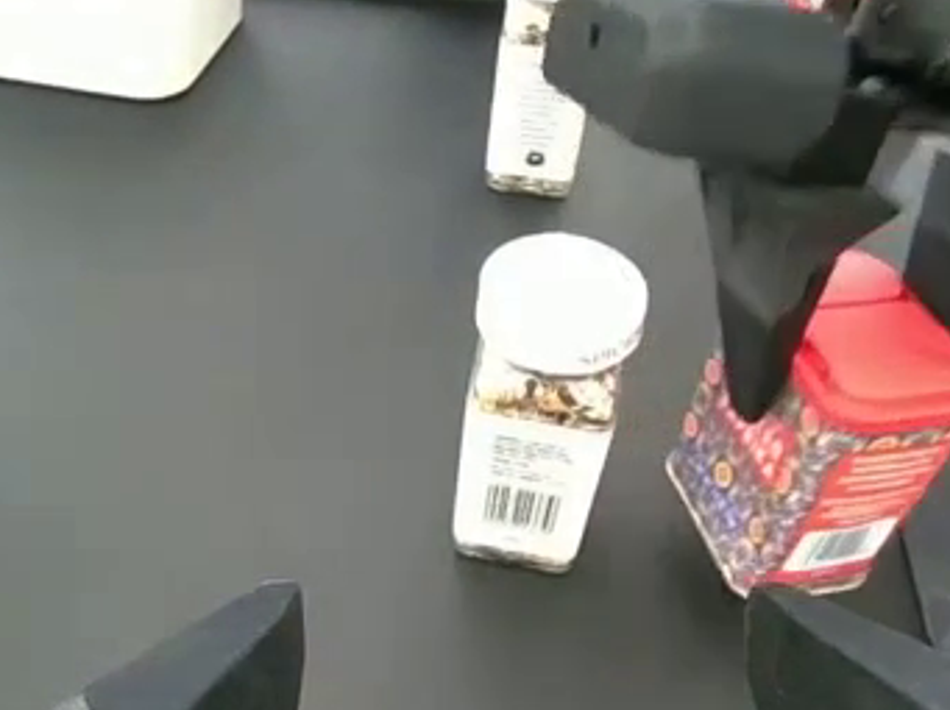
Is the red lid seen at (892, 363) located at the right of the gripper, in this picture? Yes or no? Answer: yes
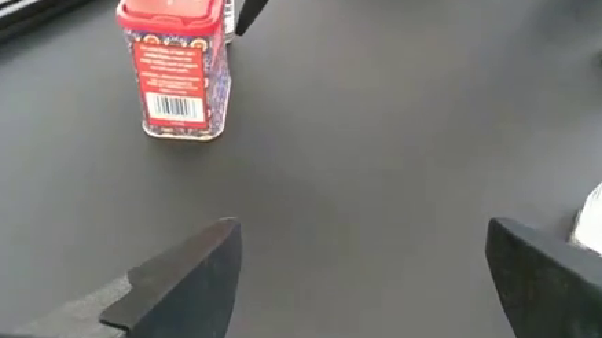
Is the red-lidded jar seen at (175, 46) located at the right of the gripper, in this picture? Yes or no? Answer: no
